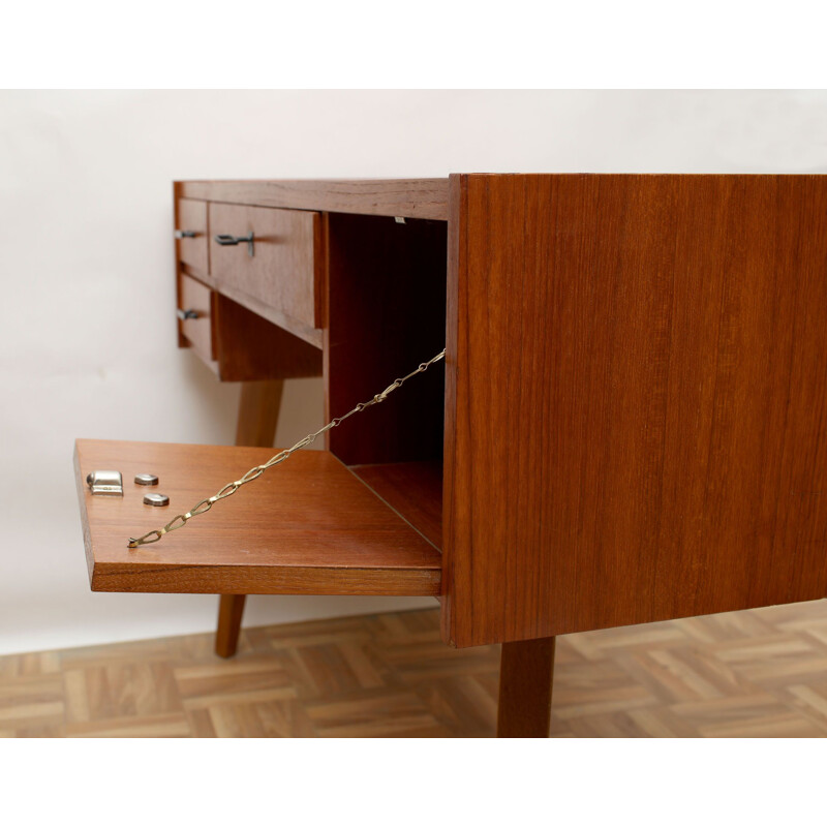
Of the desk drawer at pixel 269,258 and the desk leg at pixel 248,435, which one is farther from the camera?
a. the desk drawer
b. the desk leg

b

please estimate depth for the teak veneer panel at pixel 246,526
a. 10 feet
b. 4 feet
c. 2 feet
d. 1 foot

b

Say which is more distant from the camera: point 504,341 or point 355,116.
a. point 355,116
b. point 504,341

a

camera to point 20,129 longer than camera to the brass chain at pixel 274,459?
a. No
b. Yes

b

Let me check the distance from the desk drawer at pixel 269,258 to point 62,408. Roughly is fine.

2 feet

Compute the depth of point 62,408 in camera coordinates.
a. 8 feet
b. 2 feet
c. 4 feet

a

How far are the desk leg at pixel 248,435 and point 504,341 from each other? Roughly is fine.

4 feet

